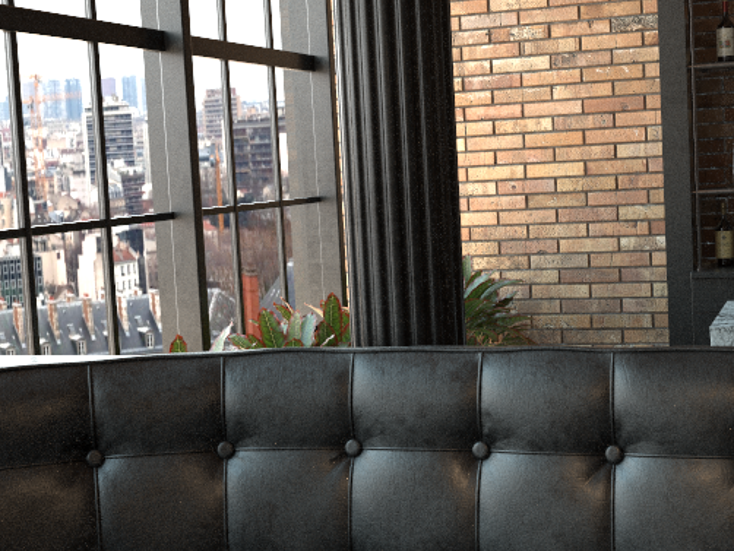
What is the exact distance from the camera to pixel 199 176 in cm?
404

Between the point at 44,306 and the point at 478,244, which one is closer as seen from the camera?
the point at 44,306

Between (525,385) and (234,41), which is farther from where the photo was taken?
(234,41)

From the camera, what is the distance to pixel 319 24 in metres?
5.11

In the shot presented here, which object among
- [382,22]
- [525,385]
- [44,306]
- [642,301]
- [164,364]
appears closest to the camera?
[525,385]

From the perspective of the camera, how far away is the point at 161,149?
13.1 feet

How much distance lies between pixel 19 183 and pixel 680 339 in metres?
3.60

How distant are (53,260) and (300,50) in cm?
191

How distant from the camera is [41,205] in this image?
3.38m

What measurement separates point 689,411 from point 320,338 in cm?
246

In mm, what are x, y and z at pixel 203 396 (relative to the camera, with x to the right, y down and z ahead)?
(-225, 167, 1786)

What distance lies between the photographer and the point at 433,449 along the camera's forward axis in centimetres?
171

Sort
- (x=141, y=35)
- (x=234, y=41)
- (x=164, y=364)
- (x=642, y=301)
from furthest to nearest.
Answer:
(x=642, y=301) → (x=234, y=41) → (x=141, y=35) → (x=164, y=364)

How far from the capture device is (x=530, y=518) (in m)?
1.65

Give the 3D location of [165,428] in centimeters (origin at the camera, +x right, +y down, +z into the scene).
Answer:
(-28, 21, 178)

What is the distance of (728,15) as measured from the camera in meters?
6.18

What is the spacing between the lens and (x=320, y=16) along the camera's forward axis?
16.7 feet

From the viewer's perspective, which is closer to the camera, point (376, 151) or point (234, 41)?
point (376, 151)

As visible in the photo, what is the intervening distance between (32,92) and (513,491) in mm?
2126

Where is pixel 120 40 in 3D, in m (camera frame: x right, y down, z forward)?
(-0.71, -0.68, 3.74)

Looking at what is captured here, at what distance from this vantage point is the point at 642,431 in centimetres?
162

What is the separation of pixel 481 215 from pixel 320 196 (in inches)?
51.5

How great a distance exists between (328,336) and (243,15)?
1288 mm
